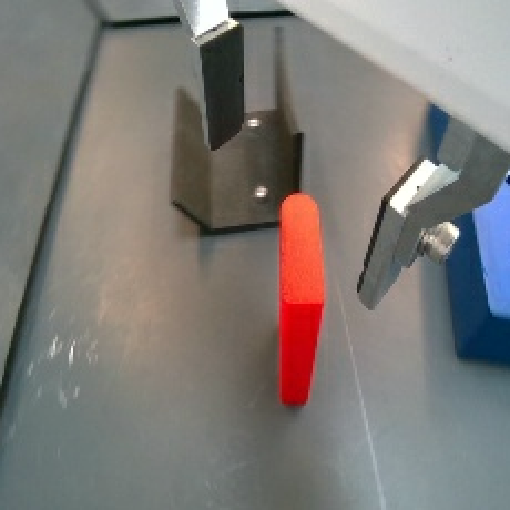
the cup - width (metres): Cup not visible.
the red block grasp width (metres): 0.020
